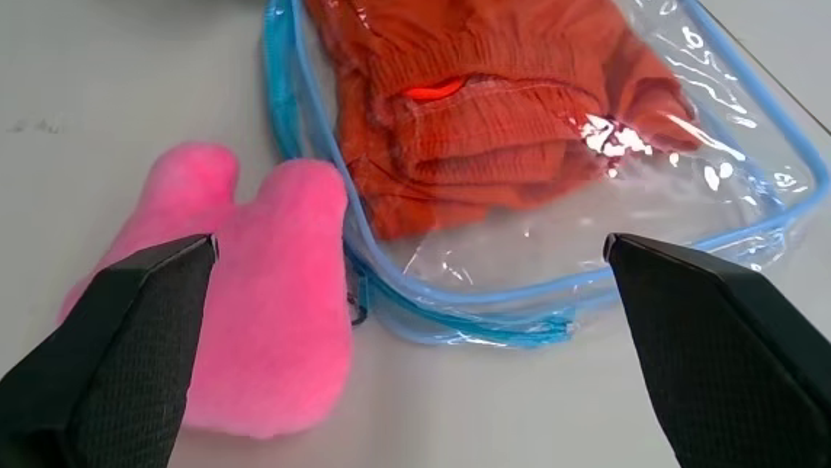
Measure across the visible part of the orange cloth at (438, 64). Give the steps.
Physical size ≈ 14.7 cm
Edge pixels: (338, 89), (625, 20)
Apparent size = √((625 - 338)² + (89 - 20)²) = 295 px
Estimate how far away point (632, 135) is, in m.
0.251
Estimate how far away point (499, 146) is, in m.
0.237
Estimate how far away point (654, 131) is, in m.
0.253
